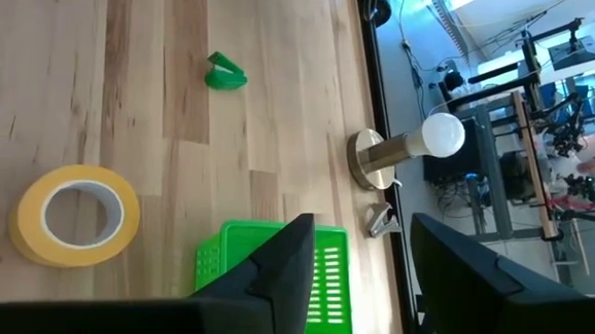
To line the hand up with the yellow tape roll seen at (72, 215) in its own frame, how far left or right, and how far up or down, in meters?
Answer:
0.184 m left and 0.049 m down.
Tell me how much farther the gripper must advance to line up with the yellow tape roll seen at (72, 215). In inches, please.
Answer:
3.8 in.
